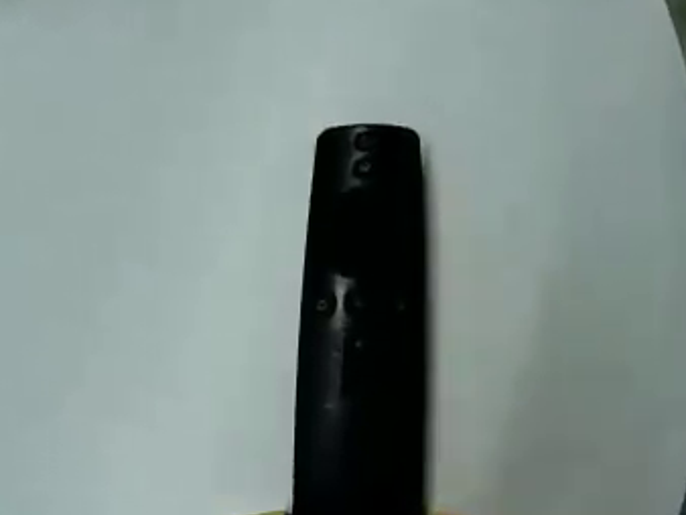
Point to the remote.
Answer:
[360, 349]

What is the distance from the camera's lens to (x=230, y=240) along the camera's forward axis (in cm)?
15.7

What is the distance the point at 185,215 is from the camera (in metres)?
0.162

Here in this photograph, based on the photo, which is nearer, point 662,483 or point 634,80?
point 662,483

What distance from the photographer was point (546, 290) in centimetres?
14.0

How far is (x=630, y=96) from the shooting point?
0.172 m

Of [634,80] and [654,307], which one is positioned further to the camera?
[634,80]

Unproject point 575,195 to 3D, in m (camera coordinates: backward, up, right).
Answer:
(-0.153, 0.027, 0.092)

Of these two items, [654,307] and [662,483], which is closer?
[662,483]

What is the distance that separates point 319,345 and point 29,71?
0.940 ft

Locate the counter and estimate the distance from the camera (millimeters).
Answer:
(98, 187), 173 millimeters

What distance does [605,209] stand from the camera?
0.150 metres

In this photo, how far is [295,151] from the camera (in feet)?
0.555

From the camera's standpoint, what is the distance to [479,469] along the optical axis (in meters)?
0.121

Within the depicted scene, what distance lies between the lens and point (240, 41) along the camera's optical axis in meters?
0.199

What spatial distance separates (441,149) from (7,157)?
239 mm

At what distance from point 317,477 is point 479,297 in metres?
0.080

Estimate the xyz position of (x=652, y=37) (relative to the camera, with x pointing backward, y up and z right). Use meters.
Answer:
(-0.191, 0.145, 0.188)

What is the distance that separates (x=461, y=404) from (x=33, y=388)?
0.171 meters
